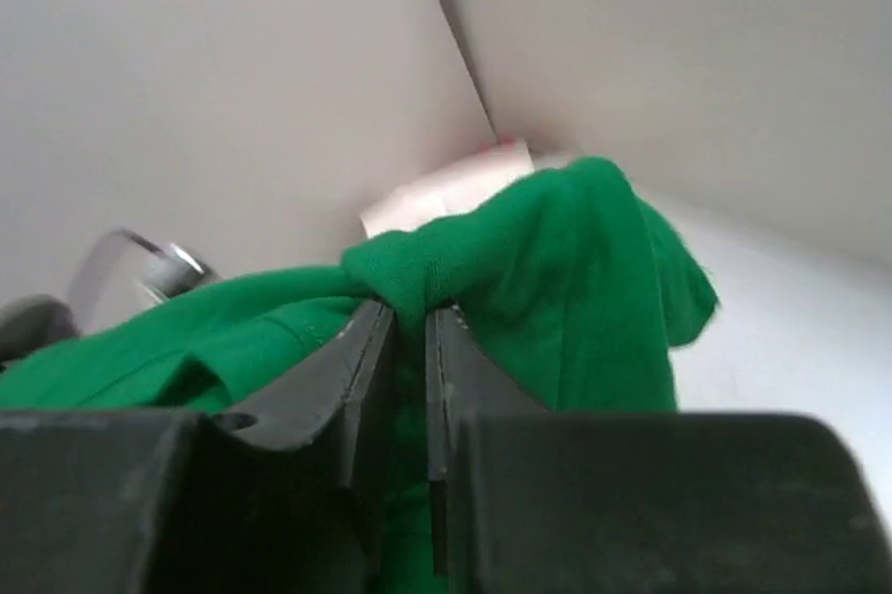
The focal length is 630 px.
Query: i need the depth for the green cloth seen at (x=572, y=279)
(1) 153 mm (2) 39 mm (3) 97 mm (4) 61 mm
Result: 1
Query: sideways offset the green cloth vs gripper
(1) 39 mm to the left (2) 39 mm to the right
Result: 2
